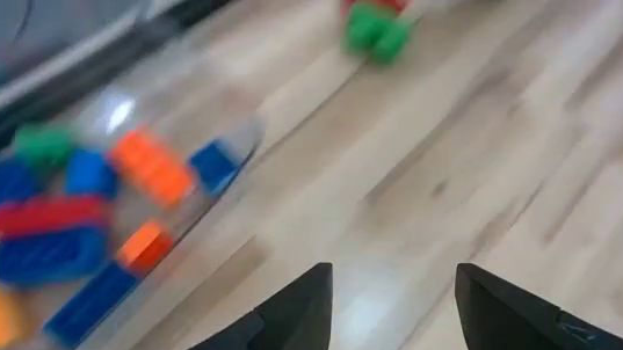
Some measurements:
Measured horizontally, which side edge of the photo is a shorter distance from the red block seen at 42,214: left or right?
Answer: Left.
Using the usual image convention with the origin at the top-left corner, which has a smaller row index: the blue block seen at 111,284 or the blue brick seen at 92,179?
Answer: The blue brick.
